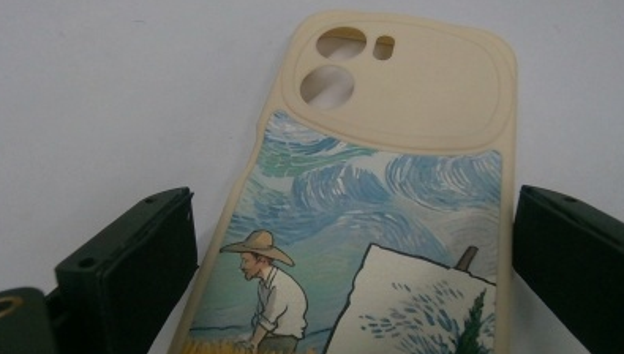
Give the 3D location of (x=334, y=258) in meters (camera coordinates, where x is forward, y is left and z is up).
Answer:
(0.090, -0.006, -0.021)

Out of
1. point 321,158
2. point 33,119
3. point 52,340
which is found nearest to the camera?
point 52,340

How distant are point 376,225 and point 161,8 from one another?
0.462 feet

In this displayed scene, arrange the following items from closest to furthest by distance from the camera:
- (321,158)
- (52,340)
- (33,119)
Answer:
1. (52,340)
2. (321,158)
3. (33,119)

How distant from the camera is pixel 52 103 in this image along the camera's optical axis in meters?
0.137

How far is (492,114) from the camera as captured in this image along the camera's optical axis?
10.8 cm

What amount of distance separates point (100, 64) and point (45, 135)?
3.7 cm

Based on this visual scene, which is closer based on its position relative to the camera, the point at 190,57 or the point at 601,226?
the point at 601,226

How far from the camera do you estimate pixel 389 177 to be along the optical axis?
9.9 cm

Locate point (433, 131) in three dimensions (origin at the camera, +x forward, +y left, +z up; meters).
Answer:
(0.106, -0.038, 0.014)

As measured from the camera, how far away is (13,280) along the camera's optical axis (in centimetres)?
10.7

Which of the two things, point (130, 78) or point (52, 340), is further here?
point (130, 78)

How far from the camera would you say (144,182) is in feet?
0.390

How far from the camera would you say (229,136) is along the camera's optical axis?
4.92 inches

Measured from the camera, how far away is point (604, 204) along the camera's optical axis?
10.4 cm

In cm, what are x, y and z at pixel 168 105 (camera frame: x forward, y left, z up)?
(13.3, 5.6, 2.8)

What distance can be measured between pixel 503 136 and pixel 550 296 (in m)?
0.049

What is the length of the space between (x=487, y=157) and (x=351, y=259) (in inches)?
2.02

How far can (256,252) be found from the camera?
0.303 ft

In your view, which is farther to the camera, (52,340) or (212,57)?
(212,57)

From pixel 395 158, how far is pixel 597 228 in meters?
0.051

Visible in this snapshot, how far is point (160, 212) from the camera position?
7.3 centimetres
